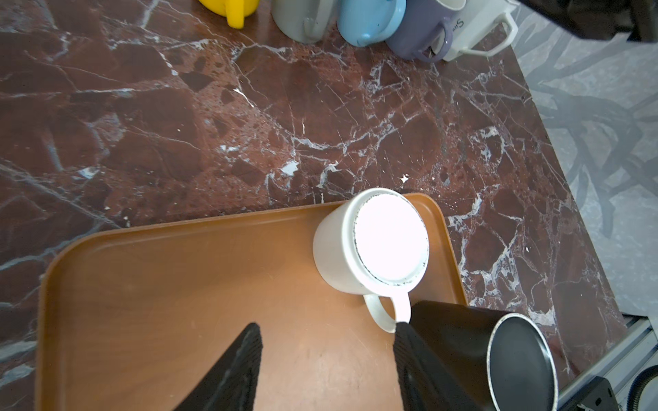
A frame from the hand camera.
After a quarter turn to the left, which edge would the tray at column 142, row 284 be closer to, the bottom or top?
Bottom
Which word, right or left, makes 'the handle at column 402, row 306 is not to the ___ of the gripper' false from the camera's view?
Right
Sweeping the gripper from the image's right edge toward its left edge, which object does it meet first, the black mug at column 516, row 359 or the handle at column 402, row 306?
The black mug
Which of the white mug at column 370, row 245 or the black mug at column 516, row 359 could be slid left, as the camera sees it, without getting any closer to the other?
The white mug
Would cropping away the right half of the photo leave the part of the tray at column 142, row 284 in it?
Yes
